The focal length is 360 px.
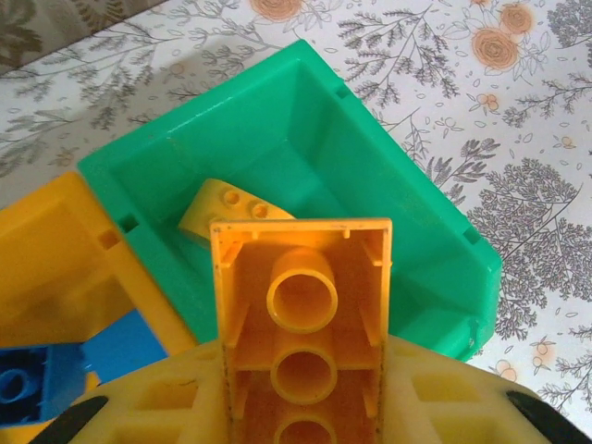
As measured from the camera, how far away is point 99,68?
24.6cm

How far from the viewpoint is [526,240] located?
0.25 m

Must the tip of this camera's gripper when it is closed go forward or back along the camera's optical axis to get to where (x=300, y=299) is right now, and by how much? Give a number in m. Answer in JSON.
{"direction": "back", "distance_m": 0.020}

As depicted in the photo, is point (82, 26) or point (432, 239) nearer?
point (432, 239)

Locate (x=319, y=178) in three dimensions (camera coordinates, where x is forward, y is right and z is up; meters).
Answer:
(0.236, 0.013, 0.028)

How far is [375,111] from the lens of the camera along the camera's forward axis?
0.26 m

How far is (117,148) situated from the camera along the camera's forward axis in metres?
0.15

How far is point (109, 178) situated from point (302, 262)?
11.4 centimetres

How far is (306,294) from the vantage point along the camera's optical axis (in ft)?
0.24

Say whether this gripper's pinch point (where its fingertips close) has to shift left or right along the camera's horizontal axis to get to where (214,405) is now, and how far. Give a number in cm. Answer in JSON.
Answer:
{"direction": "left", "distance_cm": 1.7}

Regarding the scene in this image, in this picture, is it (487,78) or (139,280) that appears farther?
(487,78)

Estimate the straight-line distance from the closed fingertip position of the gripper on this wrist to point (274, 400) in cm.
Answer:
2.0

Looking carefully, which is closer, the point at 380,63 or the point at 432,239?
the point at 432,239

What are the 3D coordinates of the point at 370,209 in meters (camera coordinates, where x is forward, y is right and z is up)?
(0.206, 0.041, 0.007)

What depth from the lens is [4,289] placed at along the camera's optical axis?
0.17 m

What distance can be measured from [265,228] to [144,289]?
0.09m

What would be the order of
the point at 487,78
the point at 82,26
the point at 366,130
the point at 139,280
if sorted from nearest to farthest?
1. the point at 139,280
2. the point at 366,130
3. the point at 82,26
4. the point at 487,78

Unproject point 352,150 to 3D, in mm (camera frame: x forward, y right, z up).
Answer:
(184, 27, 37)

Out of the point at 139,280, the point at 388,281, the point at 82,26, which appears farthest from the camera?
the point at 82,26

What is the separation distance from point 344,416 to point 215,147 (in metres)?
0.15

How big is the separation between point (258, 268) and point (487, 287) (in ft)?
0.42

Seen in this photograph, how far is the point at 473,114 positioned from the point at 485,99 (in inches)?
0.73

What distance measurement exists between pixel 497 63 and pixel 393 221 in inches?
7.61

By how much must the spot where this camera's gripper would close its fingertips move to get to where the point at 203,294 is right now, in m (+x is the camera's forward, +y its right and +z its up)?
(0.046, -0.039, 0.006)

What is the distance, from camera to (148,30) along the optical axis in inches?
10.20

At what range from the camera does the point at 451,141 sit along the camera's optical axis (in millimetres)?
263

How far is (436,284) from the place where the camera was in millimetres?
195
